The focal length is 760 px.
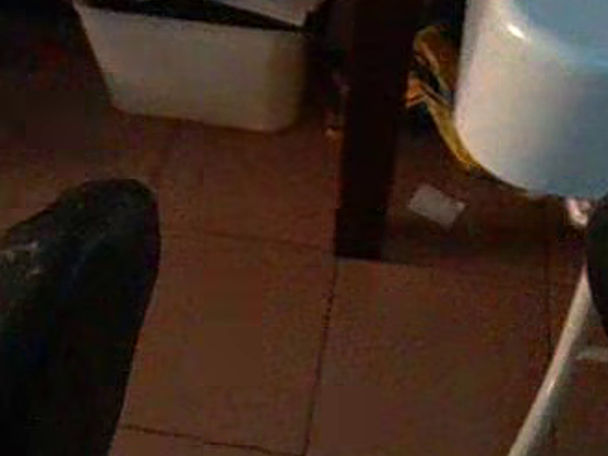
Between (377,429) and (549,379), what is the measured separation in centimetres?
20.5

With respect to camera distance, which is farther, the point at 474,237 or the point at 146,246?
the point at 474,237

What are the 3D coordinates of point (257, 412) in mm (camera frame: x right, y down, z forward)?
(-50, 206, 864)

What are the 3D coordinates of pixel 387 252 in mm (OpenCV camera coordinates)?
(110, 30, 982)

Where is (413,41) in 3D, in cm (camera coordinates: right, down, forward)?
(10.2, -17.3, 68.6)

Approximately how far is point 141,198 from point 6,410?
0.040 m

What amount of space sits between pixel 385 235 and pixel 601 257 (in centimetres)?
90.0

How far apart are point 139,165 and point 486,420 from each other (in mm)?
572

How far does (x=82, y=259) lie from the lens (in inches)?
2.99

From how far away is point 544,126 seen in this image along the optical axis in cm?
18.5

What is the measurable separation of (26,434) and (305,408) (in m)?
0.823

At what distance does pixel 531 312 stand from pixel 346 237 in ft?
0.805

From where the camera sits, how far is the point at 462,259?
0.974 metres

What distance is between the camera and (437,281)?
37.61 inches

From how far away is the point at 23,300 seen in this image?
0.069 m

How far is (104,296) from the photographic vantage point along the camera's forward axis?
0.265 ft

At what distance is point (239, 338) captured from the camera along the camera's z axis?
2.986 feet

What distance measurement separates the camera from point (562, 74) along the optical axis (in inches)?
6.82

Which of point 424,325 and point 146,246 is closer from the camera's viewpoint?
point 146,246

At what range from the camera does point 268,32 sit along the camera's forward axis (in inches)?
36.25
